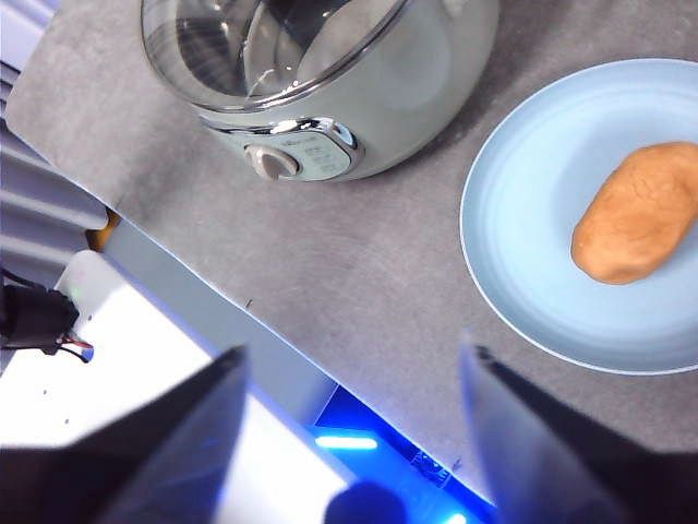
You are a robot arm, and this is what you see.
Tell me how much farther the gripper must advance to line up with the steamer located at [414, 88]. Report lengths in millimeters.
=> 221 mm
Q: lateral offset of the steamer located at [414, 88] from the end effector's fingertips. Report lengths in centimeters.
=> right 3.8 cm
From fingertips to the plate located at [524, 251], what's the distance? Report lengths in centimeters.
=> 23.9 cm
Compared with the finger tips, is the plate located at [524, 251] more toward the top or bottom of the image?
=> top
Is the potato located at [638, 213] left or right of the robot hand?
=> right
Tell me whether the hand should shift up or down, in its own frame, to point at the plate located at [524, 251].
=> down
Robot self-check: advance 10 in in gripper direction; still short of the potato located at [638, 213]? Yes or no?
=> no
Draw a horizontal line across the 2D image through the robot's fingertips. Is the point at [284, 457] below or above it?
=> below
